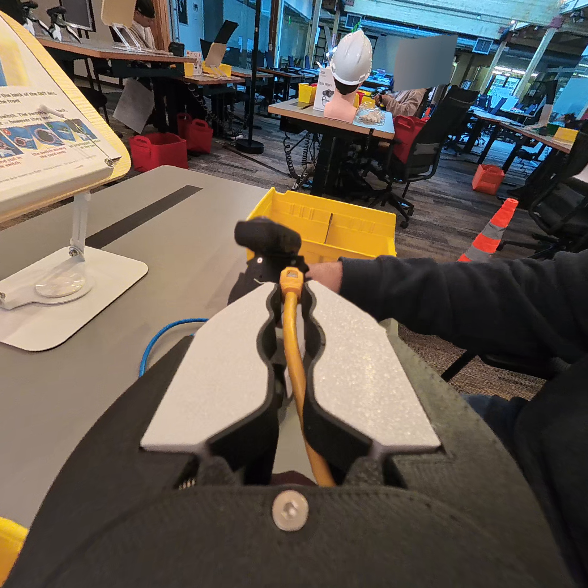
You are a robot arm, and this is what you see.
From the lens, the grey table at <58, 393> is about three hundred twenty-six millimetres away.
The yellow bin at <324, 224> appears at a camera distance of six hundred seventy-one millimetres.
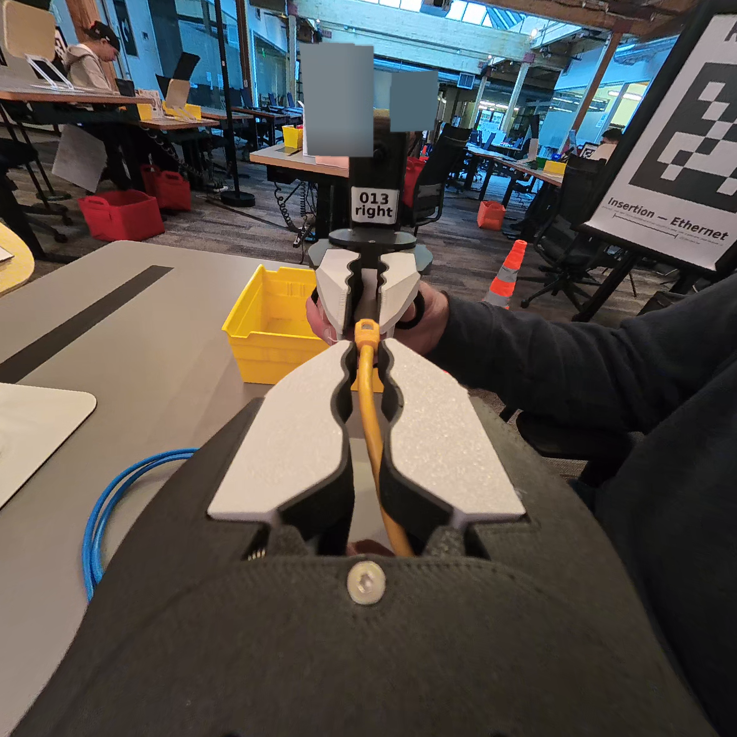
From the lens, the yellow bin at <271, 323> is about five hundred ninety-two millimetres away.
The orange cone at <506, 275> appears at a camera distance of one thousand three hundred fifty-nine millimetres.
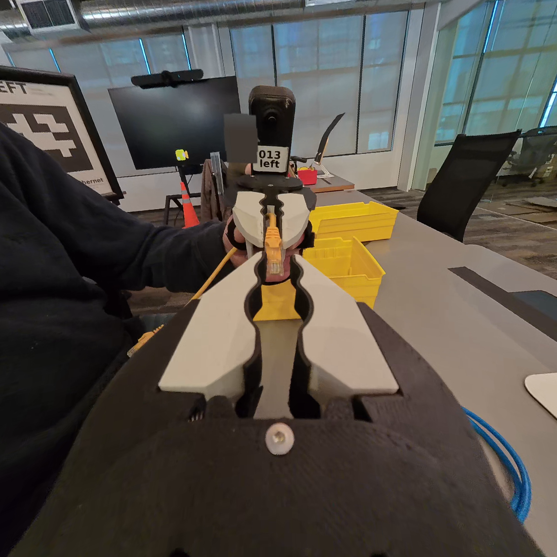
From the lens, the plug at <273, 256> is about one hundred fifty-two millimetres away.
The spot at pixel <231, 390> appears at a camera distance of sixty-eight millimetres.
